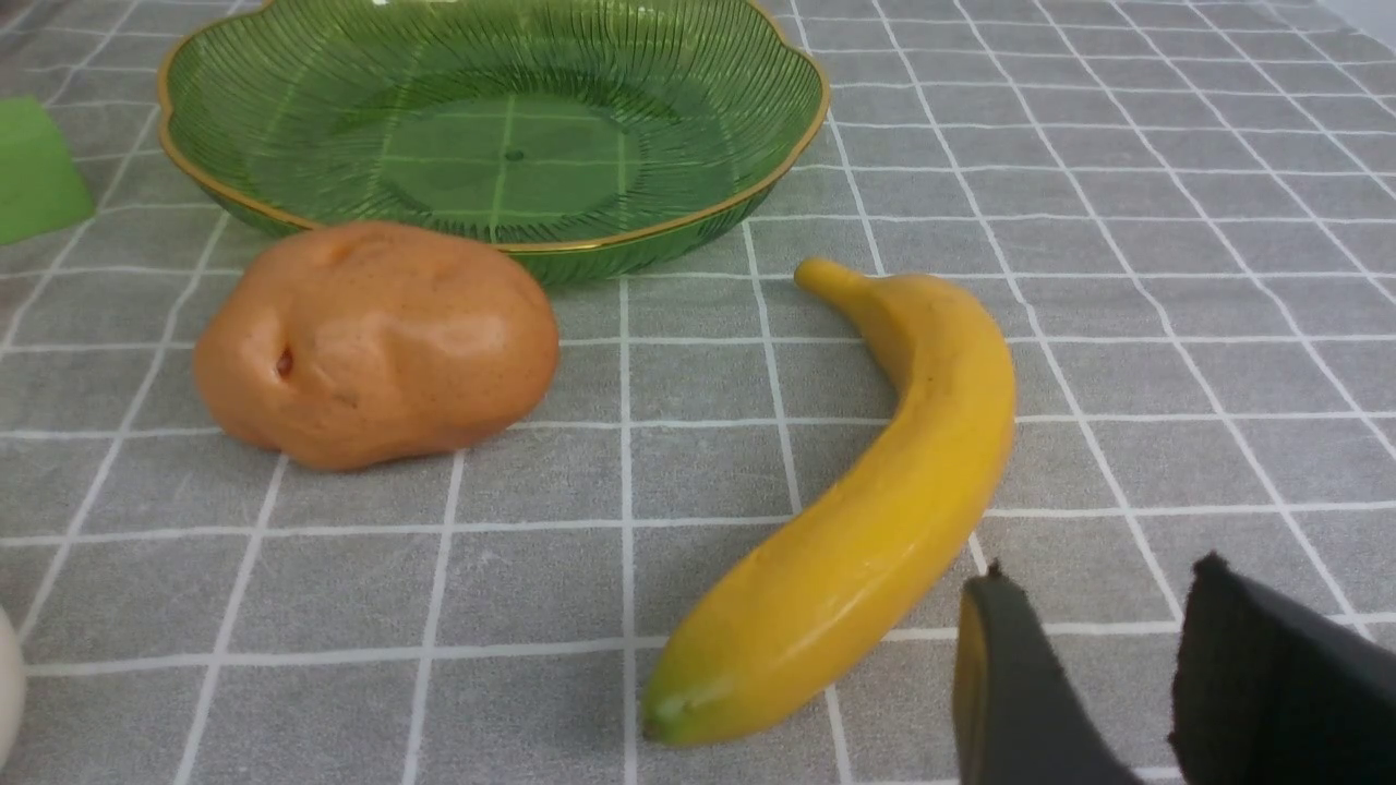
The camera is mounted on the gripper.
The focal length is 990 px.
Prompt: I'd like the real length of the potato seen at (376, 343), please.
Response: 9.3cm

Prompt: Could you tell me whether the potato seen at (376, 343) would fit into a gap 10cm wide? Reply YES or NO.
Response: YES

Prompt: Between the potato seen at (376, 343) and the banana seen at (873, 523), what's the distance?
Response: 12.9cm

